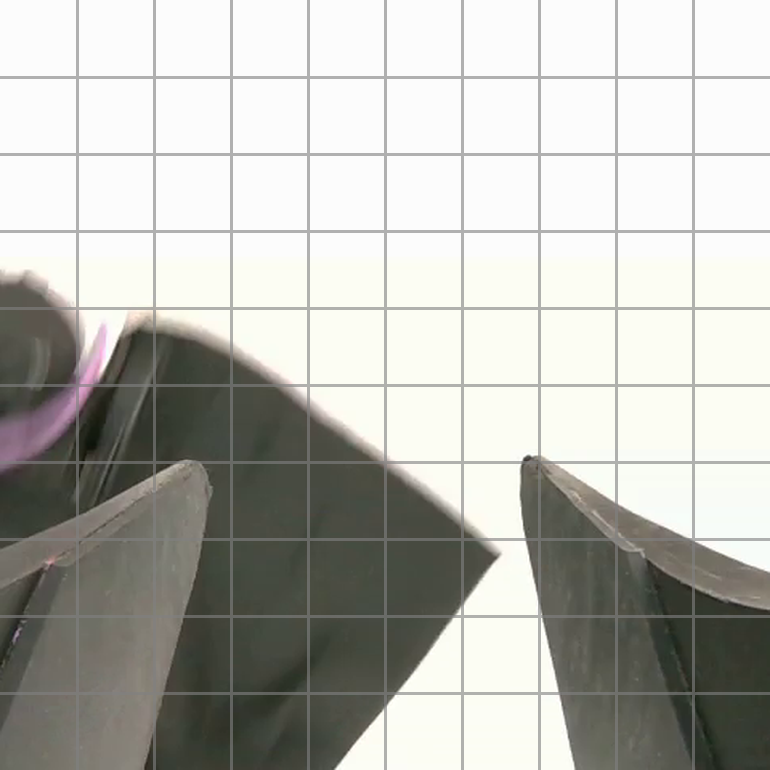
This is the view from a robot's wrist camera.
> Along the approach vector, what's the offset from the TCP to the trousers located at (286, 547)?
Close to 14.2 cm.
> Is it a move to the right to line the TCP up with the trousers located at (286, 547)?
No.
